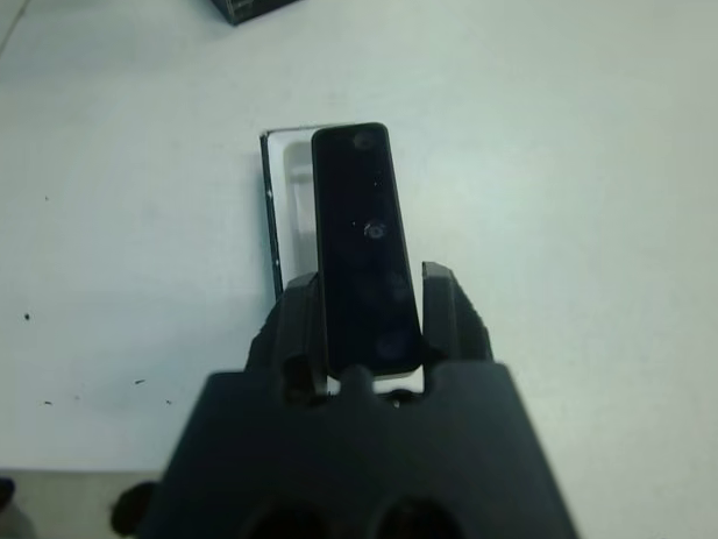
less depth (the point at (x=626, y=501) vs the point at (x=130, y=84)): The point at (x=626, y=501).
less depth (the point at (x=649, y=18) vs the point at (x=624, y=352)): The point at (x=624, y=352).
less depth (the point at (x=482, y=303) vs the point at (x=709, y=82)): The point at (x=482, y=303).
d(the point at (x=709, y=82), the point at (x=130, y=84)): 349 mm.
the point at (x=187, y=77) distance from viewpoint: 192 mm.
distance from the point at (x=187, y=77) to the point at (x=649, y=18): 298 mm.
